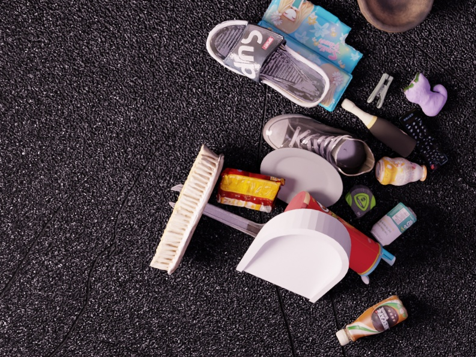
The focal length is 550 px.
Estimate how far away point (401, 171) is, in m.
1.19
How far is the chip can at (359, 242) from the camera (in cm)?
117.0
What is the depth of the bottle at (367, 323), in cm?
126.1
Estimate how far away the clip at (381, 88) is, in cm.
120.6
